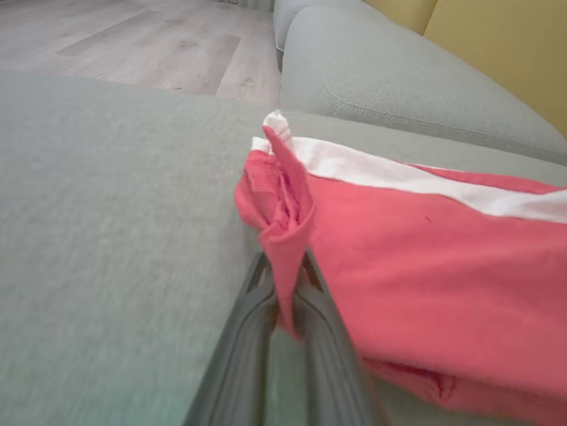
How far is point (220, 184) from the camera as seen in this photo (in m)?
0.176

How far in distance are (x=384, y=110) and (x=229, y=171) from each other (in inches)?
15.04

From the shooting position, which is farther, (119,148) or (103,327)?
(119,148)

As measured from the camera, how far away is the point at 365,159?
0.626ft

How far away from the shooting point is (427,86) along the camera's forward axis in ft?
1.784

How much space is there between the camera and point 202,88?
1.228 metres

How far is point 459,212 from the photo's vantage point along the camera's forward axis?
16.4 centimetres

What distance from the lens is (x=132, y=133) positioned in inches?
8.08

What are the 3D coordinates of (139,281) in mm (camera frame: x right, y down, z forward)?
(-61, 29, 120)

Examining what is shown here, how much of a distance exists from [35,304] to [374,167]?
0.187 m

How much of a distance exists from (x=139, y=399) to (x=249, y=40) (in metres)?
2.232

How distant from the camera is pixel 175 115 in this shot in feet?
0.787

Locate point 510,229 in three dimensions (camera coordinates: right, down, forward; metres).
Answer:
(0.130, 0.009, 0.162)

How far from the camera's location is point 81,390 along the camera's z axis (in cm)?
9.0

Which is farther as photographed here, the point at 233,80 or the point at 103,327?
the point at 233,80

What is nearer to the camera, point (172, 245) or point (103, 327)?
point (103, 327)

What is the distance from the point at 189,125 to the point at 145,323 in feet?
0.541
